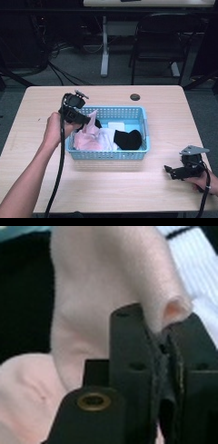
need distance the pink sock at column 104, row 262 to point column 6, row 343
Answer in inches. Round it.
5

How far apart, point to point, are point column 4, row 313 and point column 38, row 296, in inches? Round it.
1

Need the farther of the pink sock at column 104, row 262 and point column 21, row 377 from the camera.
point column 21, row 377

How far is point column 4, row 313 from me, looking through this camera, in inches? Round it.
10

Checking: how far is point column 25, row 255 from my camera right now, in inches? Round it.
10

